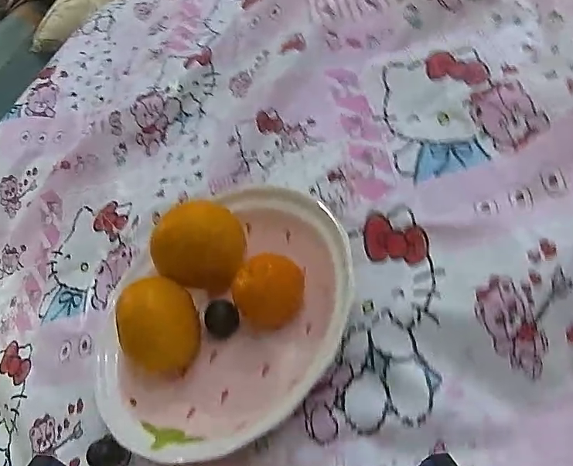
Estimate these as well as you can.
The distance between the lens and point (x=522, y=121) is 27cm.
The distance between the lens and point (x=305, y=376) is 24cm.
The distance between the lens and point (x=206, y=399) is 28cm.
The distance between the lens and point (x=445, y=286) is 24cm.
